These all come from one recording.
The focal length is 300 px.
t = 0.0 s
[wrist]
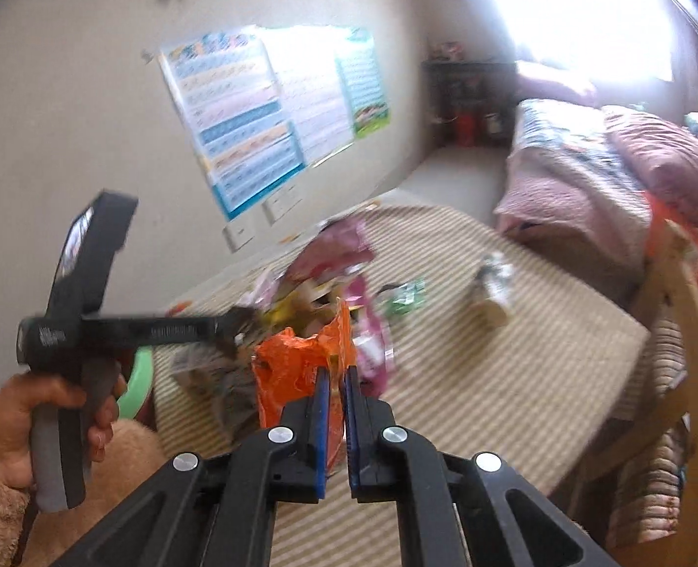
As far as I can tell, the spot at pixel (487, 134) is 80.3 inches from the camera.
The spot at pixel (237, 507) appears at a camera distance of 1.8 inches.
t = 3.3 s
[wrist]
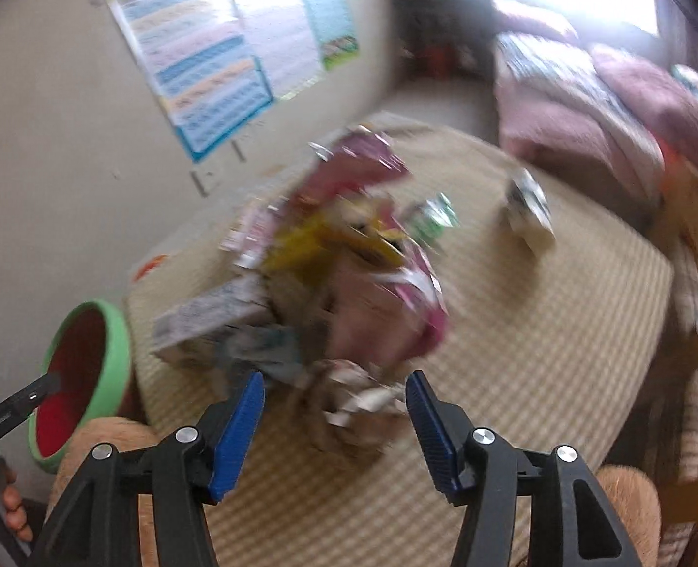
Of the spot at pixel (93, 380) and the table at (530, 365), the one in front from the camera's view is the table at (530, 365).
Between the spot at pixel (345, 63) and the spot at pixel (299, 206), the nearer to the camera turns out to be the spot at pixel (299, 206).
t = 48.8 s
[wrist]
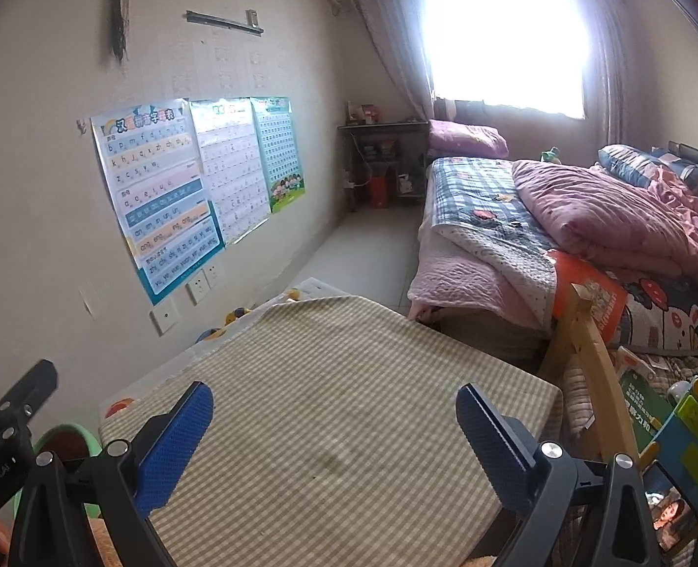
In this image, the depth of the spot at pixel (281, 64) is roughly 51.2 inches.
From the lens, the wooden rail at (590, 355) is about 11.7 inches away.
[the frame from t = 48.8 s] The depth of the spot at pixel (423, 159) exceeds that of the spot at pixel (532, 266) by 73.1 inches.
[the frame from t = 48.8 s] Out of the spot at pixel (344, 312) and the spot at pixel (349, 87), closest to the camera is the spot at pixel (344, 312).
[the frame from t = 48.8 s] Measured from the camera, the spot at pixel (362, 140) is 95.1 inches away.
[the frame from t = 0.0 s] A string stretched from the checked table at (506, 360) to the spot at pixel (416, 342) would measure 3.9 inches.
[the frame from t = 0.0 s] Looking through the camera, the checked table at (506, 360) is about 10.5 inches away.
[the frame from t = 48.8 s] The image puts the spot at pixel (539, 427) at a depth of 11.5 inches.
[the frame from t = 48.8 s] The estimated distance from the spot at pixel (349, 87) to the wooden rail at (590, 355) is 108.7 inches.
